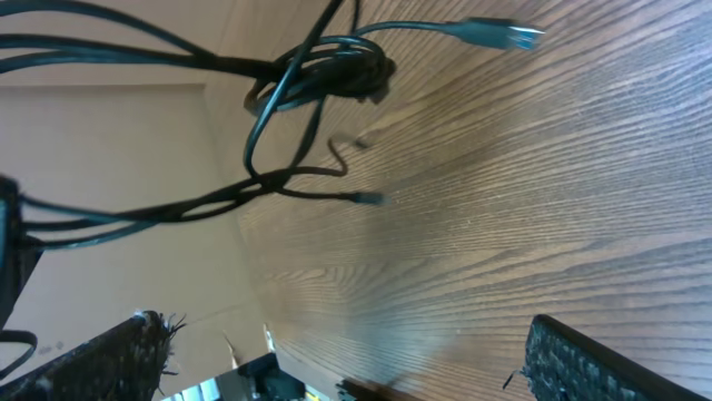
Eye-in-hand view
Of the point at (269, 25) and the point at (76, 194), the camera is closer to the point at (269, 25).
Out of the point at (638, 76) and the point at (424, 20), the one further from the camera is the point at (424, 20).
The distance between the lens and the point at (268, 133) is 68.4 cm.
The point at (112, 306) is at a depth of 79.9 cm.
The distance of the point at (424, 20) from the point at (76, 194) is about 85.3 cm.
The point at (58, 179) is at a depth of 79.5 cm.
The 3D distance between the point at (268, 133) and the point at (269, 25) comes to 18.8 cm.
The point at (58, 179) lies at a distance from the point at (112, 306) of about 30.7 cm.
